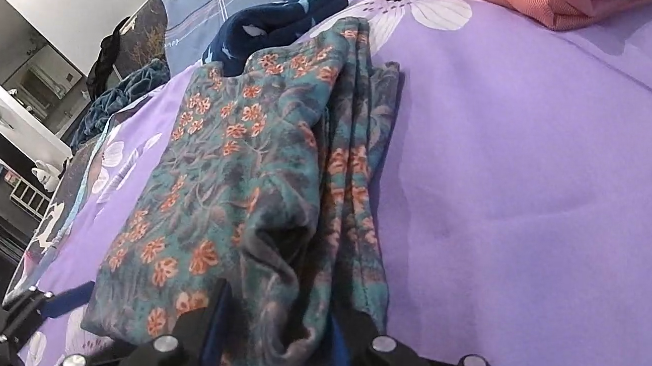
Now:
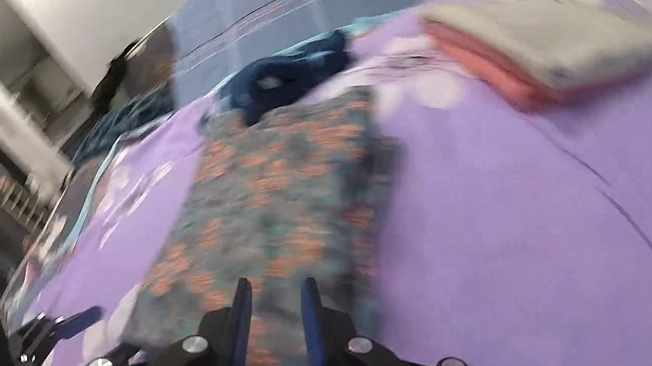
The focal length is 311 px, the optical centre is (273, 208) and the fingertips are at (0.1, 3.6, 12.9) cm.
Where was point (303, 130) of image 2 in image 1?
[284, 70]
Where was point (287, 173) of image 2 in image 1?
[262, 118]
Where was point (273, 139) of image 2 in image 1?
[250, 83]
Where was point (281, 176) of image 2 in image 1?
[255, 121]
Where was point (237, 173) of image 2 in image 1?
[213, 126]
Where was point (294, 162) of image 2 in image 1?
[270, 105]
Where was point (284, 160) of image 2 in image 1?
[260, 104]
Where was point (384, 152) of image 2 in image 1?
[382, 80]
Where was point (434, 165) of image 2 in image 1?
[444, 89]
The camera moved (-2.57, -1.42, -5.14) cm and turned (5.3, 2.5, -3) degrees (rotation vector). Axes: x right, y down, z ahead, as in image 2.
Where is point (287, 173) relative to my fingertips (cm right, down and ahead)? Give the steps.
In image 1: (262, 118)
Lens distortion: small
With the camera's turn undone = (262, 118) rotated by (-5.3, -2.5, 3) degrees = (253, 147)
Disparity in x = 253 - 287 = -34 px
Pixels from centre = 253 - 273 = -20 px
Depth = (focal length * move right - pixels from centre * move ahead) / disparity = (311 * (-2.57) - (-20) * (-5.14)) / (-34) = (-799.27 - 102.8) / (-34) = -902.07 / (-34) = 26.5 cm
Right of the camera = (x - centre x) * depth / focal length = (287 - 273) * 26.5 / 311 = 1.2 cm
Down from the camera = (y - centre y) * depth / focal length = (173 - 208) * 26.5 / 311 = -3.0 cm
From the fingertips = (right, down, depth) - fingertips = (1.2, -3.0, 26.5) - (0.1, 3.6, 12.9) = (1.1, -6.6, 13.6) cm
Between the fingers? no
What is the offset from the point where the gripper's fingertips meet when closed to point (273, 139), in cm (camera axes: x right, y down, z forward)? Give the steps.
In image 1: (250, 83)
Lens distortion: small
With the camera's turn undone = (250, 83) rotated by (-5.3, -2.5, 3) degrees = (243, 114)
Disparity in x = 243 - 273 = -30 px
Pixels from centre = 243 - 273 = -30 px
Depth = (focal length * move right - pixels from centre * move ahead) / disparity = (311 * (-2.57) - (-30) * (-5.14)) / (-30) = (-799.27 - 154.2) / (-30) = -953.47 / (-30) = 31.8 cm
Right of the camera = (x - centre x) * depth / focal length = (273 - 273) * 31.8 / 311 = 0.0 cm
Down from the camera = (y - centre y) * depth / focal length = (139 - 208) * 31.8 / 311 = -7.1 cm
From the fingertips = (right, down, depth) - fingertips = (0.0, -7.1, 31.8) - (0.1, 3.6, 12.9) = (-0.1, -10.7, 18.9) cm
Between the fingers? no
